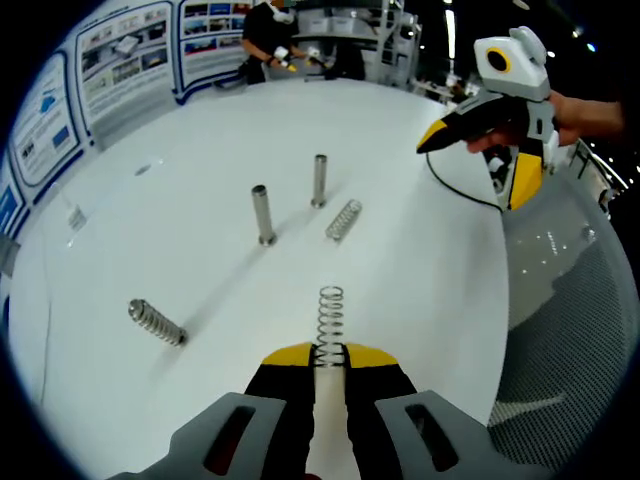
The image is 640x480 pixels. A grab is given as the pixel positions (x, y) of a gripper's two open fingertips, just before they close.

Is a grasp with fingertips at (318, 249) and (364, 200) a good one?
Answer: Yes

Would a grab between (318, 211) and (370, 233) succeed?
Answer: No

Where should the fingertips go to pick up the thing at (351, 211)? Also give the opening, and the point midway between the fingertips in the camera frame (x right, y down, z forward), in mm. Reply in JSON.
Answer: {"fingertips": [[321, 247], [362, 201]], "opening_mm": 82, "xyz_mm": [21, -23, 210]}

